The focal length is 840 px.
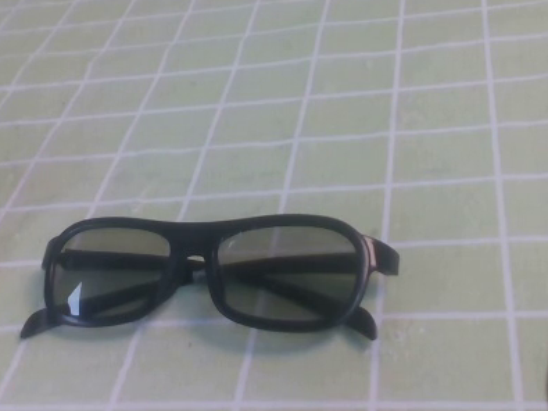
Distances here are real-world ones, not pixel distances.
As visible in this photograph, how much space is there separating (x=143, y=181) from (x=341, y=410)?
179 millimetres

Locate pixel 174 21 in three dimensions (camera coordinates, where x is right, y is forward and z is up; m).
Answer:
(-0.066, 0.558, 0.122)

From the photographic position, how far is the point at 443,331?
31.2 centimetres

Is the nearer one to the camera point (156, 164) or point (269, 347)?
point (269, 347)

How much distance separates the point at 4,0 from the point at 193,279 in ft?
1.25

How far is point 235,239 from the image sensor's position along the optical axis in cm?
34.5

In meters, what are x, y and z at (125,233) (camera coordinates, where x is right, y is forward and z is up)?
(-0.063, 0.363, -0.012)

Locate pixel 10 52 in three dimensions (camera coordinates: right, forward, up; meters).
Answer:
(-0.177, 0.573, 0.103)

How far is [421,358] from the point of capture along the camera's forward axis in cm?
30.5

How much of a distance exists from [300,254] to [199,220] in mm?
69

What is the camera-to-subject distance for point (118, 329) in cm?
34.9

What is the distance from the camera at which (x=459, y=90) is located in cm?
42.9

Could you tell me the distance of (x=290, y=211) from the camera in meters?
0.38

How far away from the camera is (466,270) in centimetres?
33.3

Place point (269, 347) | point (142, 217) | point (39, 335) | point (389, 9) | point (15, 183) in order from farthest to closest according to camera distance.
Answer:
point (389, 9)
point (15, 183)
point (142, 217)
point (39, 335)
point (269, 347)

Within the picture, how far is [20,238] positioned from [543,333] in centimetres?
24.5

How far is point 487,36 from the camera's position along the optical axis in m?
0.47

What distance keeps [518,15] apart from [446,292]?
0.22 m

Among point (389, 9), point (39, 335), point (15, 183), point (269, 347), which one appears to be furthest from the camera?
point (389, 9)

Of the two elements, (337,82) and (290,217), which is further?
(337,82)

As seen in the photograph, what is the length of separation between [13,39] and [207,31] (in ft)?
0.47

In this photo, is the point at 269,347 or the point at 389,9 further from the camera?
the point at 389,9

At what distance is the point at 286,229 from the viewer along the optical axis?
34.8 cm
